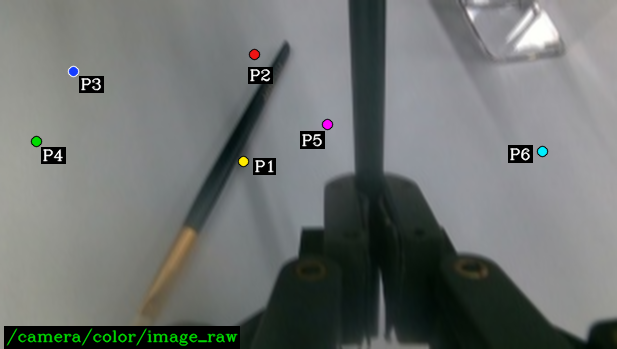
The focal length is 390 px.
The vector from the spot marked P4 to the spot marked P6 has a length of 24 cm.
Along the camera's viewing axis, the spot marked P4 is 18 cm out.
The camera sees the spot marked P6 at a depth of 20 cm.
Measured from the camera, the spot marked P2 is 21 cm away.
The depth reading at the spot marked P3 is 19 cm.
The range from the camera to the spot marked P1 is 18 cm.
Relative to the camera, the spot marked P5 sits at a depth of 20 cm.
